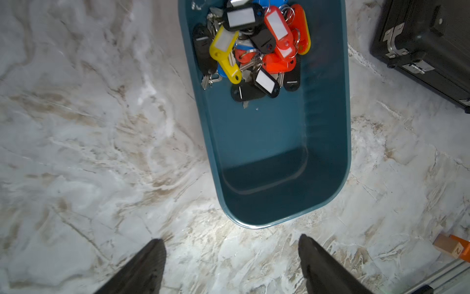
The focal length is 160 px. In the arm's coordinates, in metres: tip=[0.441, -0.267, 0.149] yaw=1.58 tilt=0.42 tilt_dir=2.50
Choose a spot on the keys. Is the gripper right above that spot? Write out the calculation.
Keys: pixel (254, 50)
Going straight down, the gripper lands at: (206, 178)
Gap right in the picture ≈ 0.057 m
Gap up in the picture ≈ 0.148 m
Picture right, in the arm's axes = (cos(yaw), sin(yaw)) = (cos(1.58), sin(1.58)) = (-0.009, 1.000)
Picture up, in the arm's axes = (-sin(yaw), cos(yaw)) = (-1.000, -0.009)
Move = gap right * picture right + gap up * picture up = 0.057 * (-0.009, 1.000) + 0.148 * (-1.000, -0.009) = (-0.149, 0.056) m
Target = tip + move = (0.441, -0.267) + (-0.149, 0.056) = (0.292, -0.211) m
Distance to move = sqrt((-0.149)^2 + 0.056^2) = 0.159 m
Lined up (within 0.02 m)? 0.159 >= 0.02, so no
